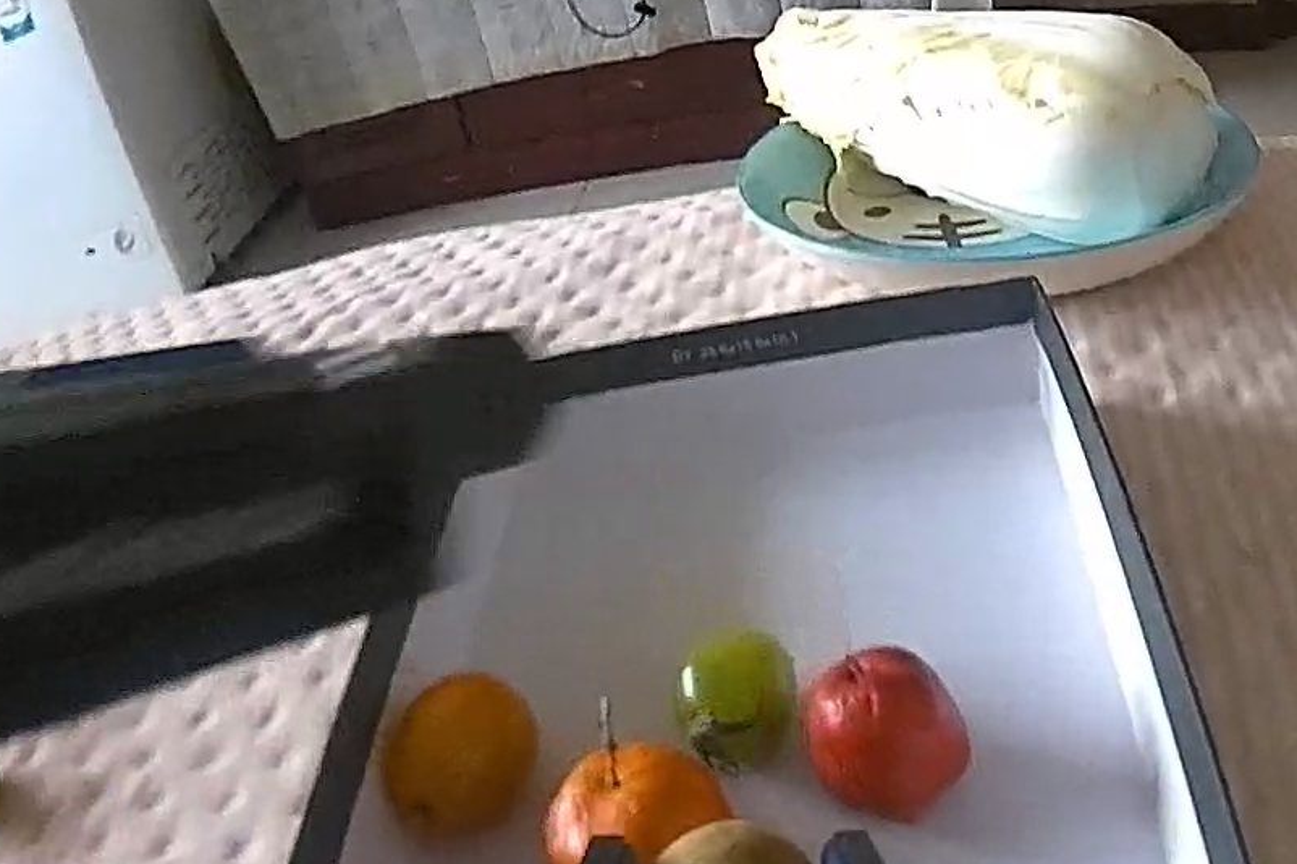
- Seen from the camera, which direction should I sweep my arm to get from the cabbage @ (1011, 93) over to the yellow-orange fruit @ (461, 753): left or right?
- Left
- Does nudging the yellow-orange fruit @ (461, 753) toward the right edge of the picture mean closing in on the cabbage @ (1011, 93) sideways?
- Yes
- If a loop walks image rows from top to bottom, which of the red fruit @ (885, 732) or the cabbage @ (1011, 93) does it hit last?
- The red fruit
- Would turning the camera left reduce the error in centring the blue plate @ (1221, 198)?
- No
- Should a rope on the red fruit @ (885, 732) be pulled leftwards to centre it in the frame?
- Yes
- Would the yellow-orange fruit @ (461, 753) need a longer hook than the cabbage @ (1011, 93) to pull it in to the camera?
- No
